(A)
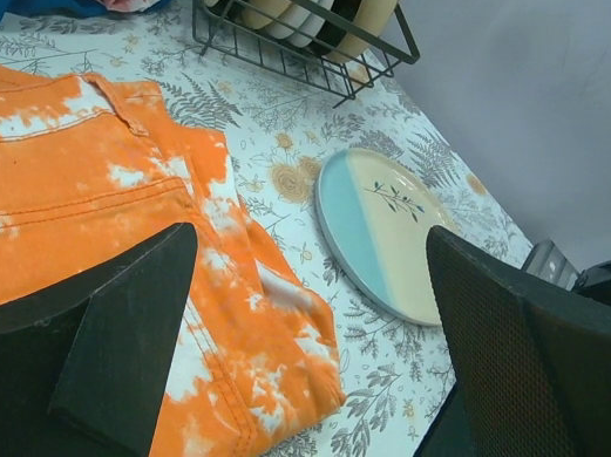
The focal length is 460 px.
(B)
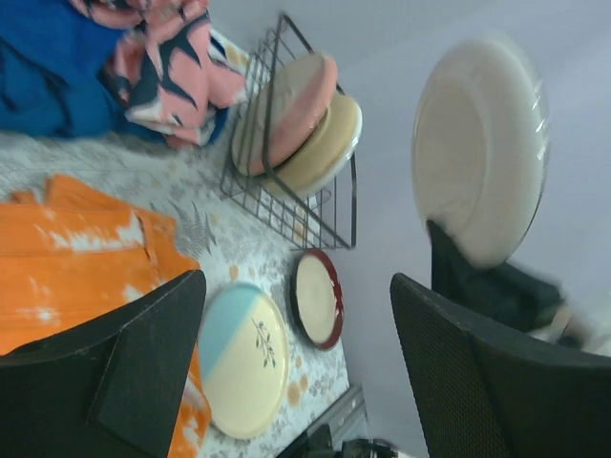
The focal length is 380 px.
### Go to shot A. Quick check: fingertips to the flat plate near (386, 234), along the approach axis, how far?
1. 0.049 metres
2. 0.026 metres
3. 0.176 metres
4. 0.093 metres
3.

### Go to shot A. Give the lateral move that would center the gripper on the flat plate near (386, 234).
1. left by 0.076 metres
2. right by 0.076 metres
2.

